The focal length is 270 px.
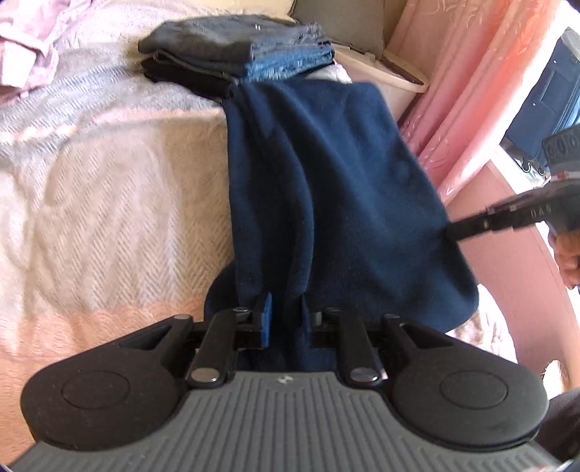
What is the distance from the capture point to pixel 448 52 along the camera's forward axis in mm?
617

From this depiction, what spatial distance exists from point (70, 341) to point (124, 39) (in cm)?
60.7

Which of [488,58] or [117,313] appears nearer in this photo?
[117,313]

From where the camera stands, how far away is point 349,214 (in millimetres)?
183

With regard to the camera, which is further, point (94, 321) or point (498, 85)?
point (498, 85)

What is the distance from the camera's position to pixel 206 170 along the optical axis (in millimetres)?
270

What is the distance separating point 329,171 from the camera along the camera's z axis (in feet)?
0.629

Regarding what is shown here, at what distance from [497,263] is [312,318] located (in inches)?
36.21

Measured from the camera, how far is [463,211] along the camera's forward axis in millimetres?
821

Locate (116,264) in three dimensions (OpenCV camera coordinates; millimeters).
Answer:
(-149, 20, 199)

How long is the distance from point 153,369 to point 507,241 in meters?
0.952

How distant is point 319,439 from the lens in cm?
4.4

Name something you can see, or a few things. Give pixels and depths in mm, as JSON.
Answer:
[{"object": "pink curtain", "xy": [468, 84], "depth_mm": 605}, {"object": "pale bin", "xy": [392, 82], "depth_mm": 668}]

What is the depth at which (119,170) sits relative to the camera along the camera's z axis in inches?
9.92

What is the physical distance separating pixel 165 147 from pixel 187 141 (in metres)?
0.028

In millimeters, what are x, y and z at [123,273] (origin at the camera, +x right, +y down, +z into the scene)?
(-141, 28, 196)

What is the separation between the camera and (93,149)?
26.1 centimetres

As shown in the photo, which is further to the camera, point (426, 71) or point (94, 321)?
point (426, 71)
